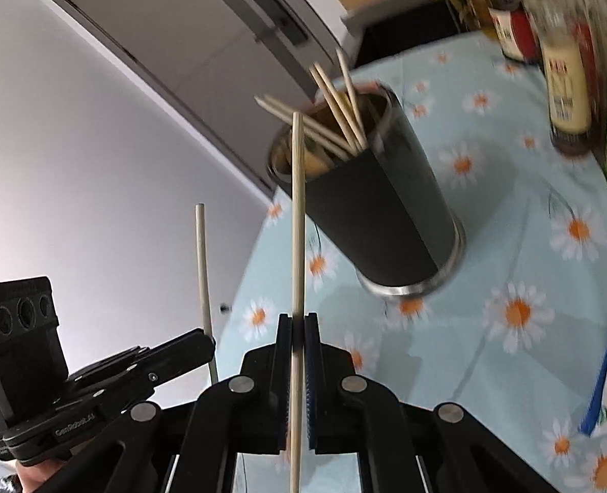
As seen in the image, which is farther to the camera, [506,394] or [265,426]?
[506,394]

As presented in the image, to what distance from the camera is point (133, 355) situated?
0.19m

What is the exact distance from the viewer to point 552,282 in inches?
7.81

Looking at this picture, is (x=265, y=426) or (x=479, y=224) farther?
(x=479, y=224)

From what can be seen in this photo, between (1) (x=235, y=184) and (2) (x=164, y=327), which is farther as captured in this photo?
(1) (x=235, y=184)

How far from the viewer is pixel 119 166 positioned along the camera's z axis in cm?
129.3

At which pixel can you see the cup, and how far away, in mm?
[380, 210], 202 mm

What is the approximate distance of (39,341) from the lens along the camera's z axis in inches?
5.90

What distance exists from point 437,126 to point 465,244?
0.658ft

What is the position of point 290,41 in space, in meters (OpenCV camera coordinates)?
(-0.047, -0.819, 1.060)

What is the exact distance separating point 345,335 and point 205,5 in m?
1.33

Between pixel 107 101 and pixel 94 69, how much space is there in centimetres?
21.2

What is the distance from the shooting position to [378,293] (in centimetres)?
29.9

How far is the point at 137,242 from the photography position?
1356 millimetres

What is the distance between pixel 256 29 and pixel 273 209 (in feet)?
3.22

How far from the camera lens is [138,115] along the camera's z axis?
1.36 m

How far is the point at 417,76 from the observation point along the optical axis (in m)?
0.48

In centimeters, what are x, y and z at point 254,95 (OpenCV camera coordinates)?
(-22.7, -71.1, 133.9)
